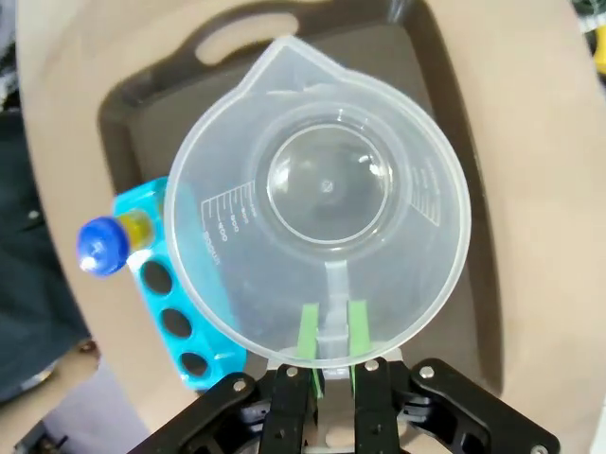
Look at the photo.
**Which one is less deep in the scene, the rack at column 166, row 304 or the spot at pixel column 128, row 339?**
the rack at column 166, row 304

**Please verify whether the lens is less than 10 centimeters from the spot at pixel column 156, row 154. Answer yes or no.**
no

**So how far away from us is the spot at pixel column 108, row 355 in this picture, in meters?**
0.337 meters

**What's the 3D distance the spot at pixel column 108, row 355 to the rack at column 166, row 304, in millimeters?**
181 millimeters

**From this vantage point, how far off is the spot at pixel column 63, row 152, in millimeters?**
289 millimeters

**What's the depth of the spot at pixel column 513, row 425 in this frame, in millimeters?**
71 millimeters

